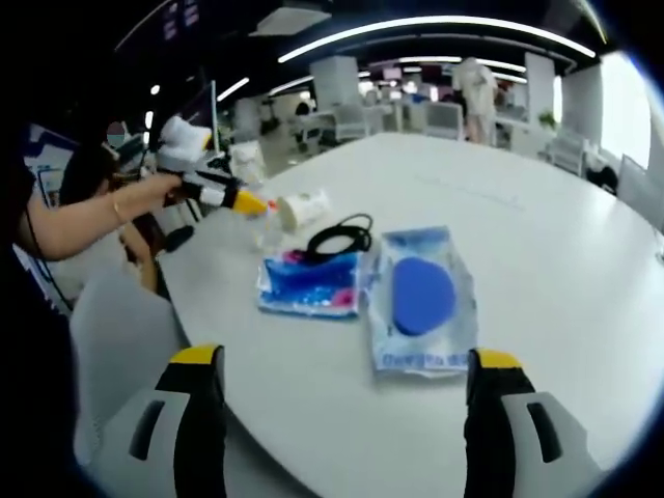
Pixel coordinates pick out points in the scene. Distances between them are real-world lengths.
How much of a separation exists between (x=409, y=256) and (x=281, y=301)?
0.18 metres

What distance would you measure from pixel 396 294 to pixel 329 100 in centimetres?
571.0

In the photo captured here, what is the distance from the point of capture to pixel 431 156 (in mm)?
662

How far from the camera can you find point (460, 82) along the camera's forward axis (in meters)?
1.63

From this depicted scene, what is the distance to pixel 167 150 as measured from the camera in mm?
203

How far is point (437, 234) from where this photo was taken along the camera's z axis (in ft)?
0.96

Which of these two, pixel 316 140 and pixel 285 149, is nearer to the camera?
pixel 316 140

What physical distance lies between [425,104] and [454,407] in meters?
2.56

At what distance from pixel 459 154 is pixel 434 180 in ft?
1.01

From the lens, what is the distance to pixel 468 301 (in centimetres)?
21.2

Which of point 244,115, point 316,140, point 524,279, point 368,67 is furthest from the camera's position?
point 244,115

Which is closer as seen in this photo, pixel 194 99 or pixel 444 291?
pixel 444 291

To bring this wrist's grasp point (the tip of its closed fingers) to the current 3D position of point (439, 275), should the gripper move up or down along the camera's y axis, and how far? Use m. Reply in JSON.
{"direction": "up", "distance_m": 0.028}

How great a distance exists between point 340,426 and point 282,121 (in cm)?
553.0

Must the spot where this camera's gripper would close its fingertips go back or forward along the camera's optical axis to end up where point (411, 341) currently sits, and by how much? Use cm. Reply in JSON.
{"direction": "forward", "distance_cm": 7.2}

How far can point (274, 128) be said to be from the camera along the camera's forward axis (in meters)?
4.43

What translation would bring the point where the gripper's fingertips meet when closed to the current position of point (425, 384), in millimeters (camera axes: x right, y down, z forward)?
(66, 67, 41)

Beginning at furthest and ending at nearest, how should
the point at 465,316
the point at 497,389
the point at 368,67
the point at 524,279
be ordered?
the point at 368,67 → the point at 524,279 → the point at 465,316 → the point at 497,389

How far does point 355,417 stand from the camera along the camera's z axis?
15.6 cm

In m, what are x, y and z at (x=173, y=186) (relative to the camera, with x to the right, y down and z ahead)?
(-0.239, -0.095, 0.233)

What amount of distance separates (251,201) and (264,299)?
135mm

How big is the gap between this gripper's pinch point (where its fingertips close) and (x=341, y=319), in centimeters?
11.8

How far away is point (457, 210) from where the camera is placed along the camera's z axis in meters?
0.38

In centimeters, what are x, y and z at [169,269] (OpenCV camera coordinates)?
(-38.8, 3.6, 38.1)

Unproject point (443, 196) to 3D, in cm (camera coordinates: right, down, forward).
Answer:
(21.7, -12.2, 42.9)

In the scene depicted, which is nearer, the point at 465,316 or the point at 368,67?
the point at 465,316

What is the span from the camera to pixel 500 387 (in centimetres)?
6.1
